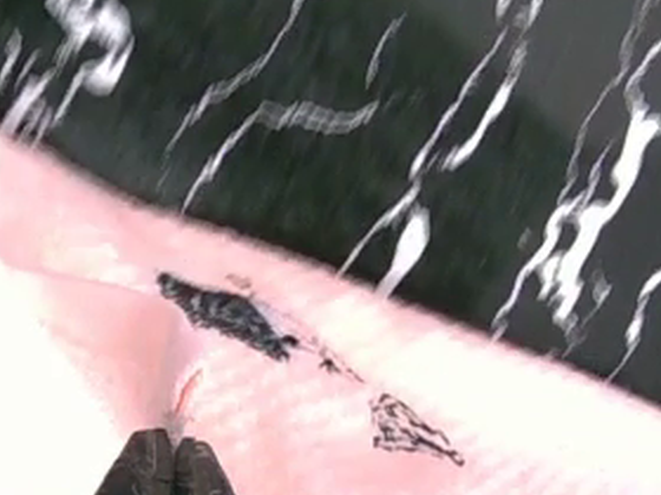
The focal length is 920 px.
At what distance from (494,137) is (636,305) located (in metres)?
0.081

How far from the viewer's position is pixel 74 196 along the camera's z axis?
0.697ft

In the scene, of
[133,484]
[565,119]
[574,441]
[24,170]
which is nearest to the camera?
[133,484]

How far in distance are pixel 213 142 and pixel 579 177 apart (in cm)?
11.4

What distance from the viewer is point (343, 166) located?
0.808 ft

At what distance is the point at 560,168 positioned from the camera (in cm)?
27.9

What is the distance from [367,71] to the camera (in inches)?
9.56

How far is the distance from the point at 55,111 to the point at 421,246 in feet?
0.354

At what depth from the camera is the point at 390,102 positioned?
248 mm

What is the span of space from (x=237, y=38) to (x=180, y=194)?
0.039 meters

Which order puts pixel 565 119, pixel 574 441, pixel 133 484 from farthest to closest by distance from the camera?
pixel 574 441 → pixel 565 119 → pixel 133 484

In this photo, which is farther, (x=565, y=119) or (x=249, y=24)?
(x=565, y=119)

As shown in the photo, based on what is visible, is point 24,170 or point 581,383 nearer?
point 24,170

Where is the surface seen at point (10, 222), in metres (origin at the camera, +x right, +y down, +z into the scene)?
(-0.071, -0.006, 0.198)

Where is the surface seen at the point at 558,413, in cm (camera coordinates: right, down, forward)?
(7.0, 5.2, 29.6)

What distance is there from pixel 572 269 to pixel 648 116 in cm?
4.9

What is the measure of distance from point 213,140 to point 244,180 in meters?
0.013

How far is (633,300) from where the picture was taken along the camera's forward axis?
30.5cm

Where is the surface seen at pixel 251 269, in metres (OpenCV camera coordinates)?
(-0.021, 0.006, 0.237)

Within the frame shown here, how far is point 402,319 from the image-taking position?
265 mm

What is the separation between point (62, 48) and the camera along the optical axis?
206mm

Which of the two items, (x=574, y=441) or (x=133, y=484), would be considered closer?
(x=133, y=484)

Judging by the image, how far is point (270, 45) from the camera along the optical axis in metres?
0.229
